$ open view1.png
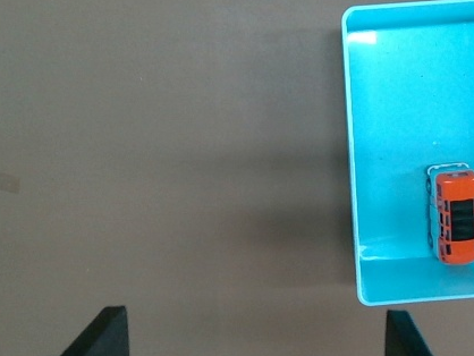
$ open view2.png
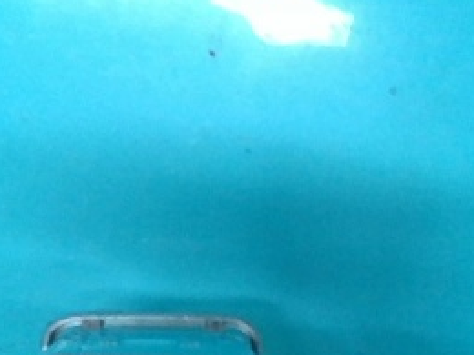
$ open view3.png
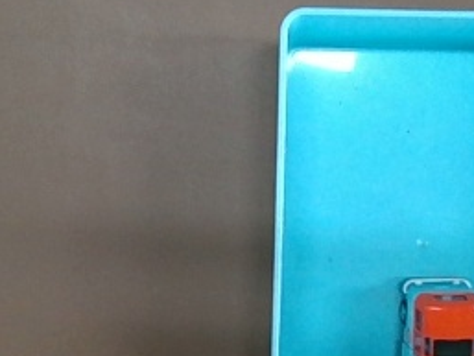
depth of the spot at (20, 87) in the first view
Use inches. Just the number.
23.0
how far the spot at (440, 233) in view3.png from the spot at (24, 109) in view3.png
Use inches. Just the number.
13.0
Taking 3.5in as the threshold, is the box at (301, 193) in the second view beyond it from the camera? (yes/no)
Yes
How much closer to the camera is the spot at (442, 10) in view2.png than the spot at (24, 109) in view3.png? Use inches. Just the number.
13.3
